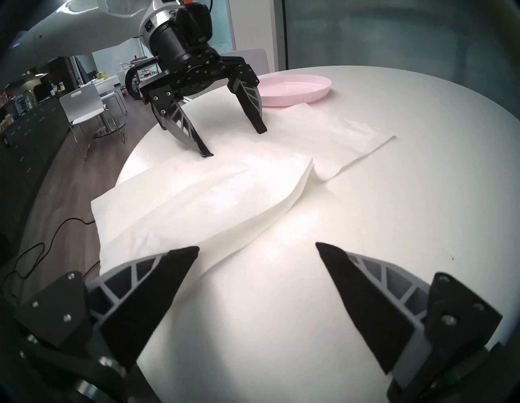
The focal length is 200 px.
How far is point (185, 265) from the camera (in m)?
0.101
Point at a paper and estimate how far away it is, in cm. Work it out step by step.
Pixel: (215, 203)
Opposite edges: (100, 259), (304, 155)
Size in pixels = √((304 - 100)² + (259 - 155)²) = 229 px
Actual size ≈ 20.1 cm
Depth = focal length · actual size / size in pixels = 200 · 20.1 / 229 = 17.6 cm
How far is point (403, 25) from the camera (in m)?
0.570
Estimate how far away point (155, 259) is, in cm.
8.6
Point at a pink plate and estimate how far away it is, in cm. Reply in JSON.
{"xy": [304, 84], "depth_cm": 42.6}
